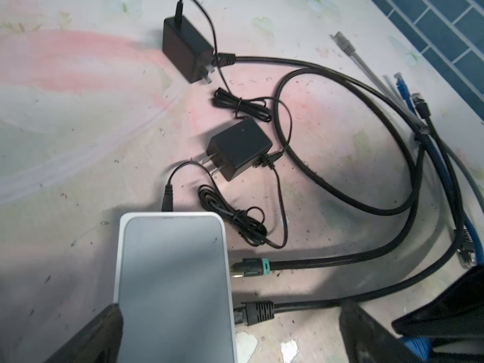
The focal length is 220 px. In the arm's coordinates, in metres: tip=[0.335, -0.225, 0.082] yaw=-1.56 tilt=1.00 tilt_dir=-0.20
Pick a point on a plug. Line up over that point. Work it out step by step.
Plug: at (188, 50)
Where the gripper would land: (202, 313)
Offset right in the image ≈ -0.029 m
Offset up in the image ≈ 0.210 m
Image right, in the arm's axes = (cos(yaw), sin(yaw)) = (cos(-1.56), sin(-1.56)) = (0.011, -1.000)
Image up, in the arm's axes = (-sin(yaw), cos(yaw)) = (1.000, 0.011)
Move = offset right · image right + offset up · image up = -0.029 · (0.011, -1.000) + 0.210 · (1.000, 0.011) = (0.210, 0.031) m
Goal = tip + move = (0.335, -0.225) + (0.210, 0.031) = (0.545, -0.194) m
Distance to move = √(0.210² + 0.031²) = 0.212 m
Already lined up (within 0.02 m)? 0.212 ≥ 0.02, so no
